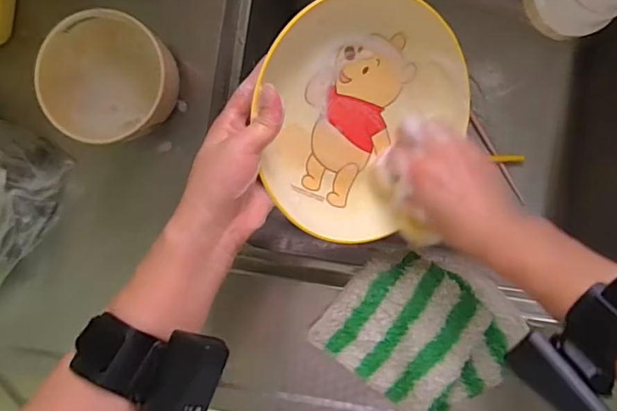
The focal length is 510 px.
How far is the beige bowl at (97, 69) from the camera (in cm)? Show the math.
Endpoints: (33, 77), (179, 77)
Real size ≈ 12.9 cm
Size in the image = 179 - 33 = 146 px
Distance from the camera = focal length * real size / size in the image = 510 * 12.9 / 146 = 45.1 cm
